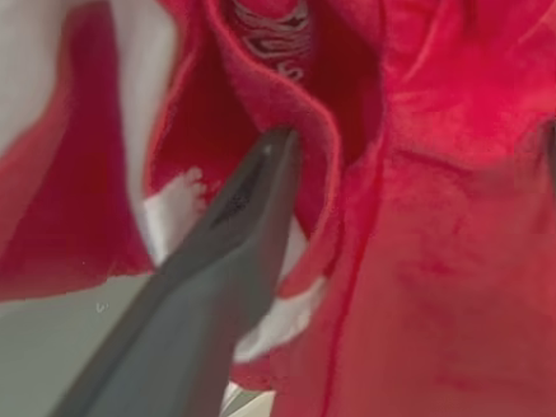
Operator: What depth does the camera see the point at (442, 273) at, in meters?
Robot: approximately 0.128 m
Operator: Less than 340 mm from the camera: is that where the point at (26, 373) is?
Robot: nope
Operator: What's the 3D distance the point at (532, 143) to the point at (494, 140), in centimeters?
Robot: approximately 0.7 cm
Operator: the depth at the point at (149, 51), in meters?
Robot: approximately 0.102 m
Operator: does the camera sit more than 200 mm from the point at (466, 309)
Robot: nope
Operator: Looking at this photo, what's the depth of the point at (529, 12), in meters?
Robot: approximately 0.101 m
